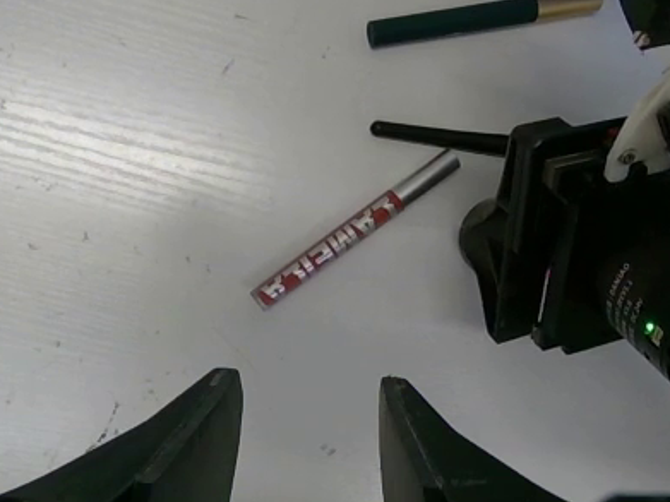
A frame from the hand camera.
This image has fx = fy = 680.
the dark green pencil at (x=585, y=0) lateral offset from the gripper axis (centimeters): right by 14.0
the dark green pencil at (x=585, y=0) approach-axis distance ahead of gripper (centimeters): 27.8
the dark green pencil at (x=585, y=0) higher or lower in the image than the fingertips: higher
